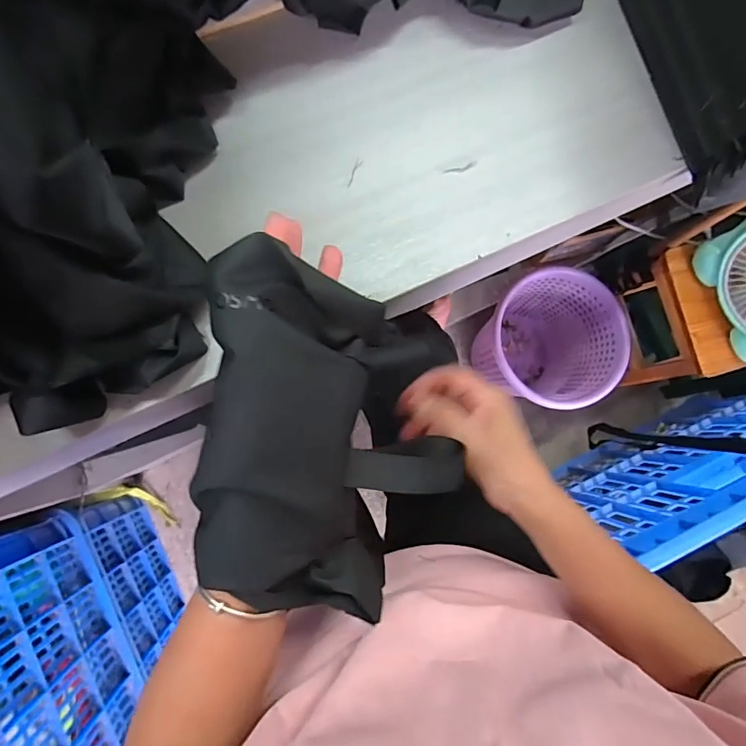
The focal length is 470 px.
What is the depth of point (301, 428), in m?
0.24
